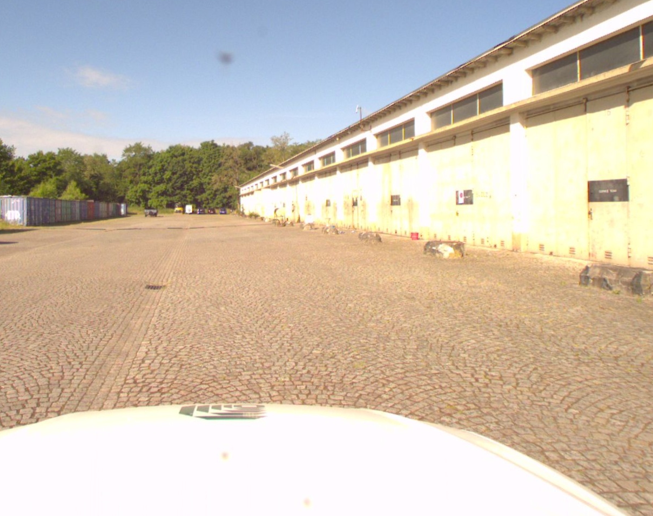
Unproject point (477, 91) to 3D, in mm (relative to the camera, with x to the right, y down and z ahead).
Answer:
(4502, -5177, 17292)

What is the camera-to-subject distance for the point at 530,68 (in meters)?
14.7

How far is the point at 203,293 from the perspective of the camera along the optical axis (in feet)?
30.9

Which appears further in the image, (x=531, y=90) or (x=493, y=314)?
(x=531, y=90)

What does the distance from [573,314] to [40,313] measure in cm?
716

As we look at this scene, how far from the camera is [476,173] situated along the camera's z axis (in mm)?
17702

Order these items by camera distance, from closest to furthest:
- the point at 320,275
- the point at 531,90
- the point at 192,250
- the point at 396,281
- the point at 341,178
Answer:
the point at 396,281, the point at 320,275, the point at 531,90, the point at 192,250, the point at 341,178

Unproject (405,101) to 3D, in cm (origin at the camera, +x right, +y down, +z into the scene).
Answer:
(297, -625, 2173)

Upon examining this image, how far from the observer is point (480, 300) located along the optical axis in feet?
27.9

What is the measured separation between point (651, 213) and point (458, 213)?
24.7ft

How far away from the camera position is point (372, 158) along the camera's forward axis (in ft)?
87.4

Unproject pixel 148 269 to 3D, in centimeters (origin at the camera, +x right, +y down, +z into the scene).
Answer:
(-459, 32, 1289)

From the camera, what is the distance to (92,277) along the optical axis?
10872mm

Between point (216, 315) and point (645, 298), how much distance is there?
5.96m

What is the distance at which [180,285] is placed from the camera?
10445 millimetres

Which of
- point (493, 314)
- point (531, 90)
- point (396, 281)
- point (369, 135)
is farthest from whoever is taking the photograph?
point (369, 135)

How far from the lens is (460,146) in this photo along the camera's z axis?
18491mm

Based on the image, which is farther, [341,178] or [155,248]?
[341,178]

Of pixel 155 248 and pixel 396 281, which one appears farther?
pixel 155 248

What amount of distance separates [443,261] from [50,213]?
150 ft

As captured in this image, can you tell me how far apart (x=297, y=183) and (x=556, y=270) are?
35791 mm

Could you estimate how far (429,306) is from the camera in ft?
26.5

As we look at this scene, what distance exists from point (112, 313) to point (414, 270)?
6.76 meters
